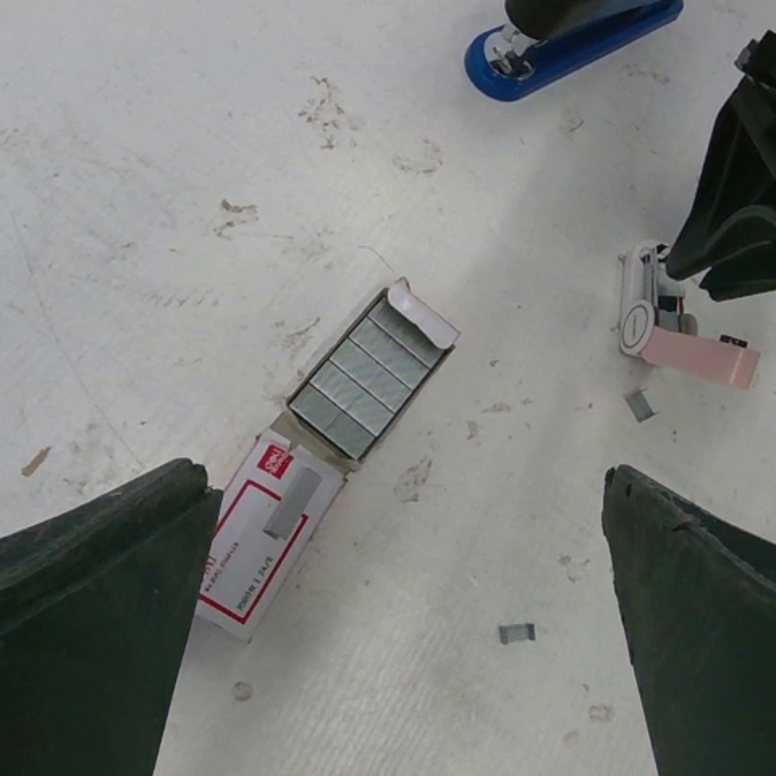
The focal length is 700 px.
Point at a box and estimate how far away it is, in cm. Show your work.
Position in the image: (282, 492)
Opposite edges: (205, 618), (307, 449)
Size in pixels = sqrt((307 - 205)^2 + (618 - 449)^2) = 197 px
Physical size: about 6.6 cm
Depth = focal length * physical size / size in pixels = 700 * 6.6 / 197 = 23.5 cm
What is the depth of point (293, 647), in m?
0.258
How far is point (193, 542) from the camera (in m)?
0.136
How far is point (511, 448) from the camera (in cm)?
30.5
